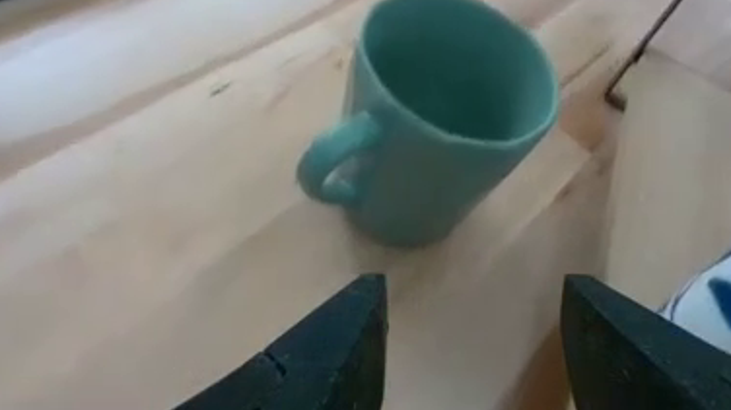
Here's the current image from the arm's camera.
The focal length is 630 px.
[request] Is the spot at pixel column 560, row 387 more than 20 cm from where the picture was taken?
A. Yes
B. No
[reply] A. Yes
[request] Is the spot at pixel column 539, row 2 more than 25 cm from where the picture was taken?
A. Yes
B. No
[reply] A. Yes
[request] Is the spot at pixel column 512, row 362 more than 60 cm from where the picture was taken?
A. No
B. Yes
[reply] A. No
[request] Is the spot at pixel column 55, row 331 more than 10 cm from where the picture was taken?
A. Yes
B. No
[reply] A. Yes
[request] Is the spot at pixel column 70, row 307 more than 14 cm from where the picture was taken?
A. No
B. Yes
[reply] B. Yes
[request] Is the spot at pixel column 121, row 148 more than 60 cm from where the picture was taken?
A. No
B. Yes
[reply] A. No
